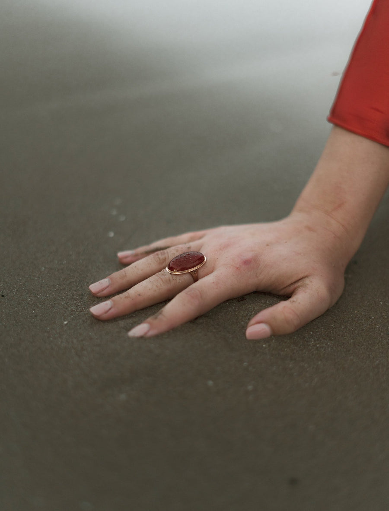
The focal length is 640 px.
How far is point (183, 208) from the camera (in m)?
0.53
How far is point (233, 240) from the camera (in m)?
0.42
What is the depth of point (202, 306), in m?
0.38
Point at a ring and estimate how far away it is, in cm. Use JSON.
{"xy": [186, 264], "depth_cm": 40.8}
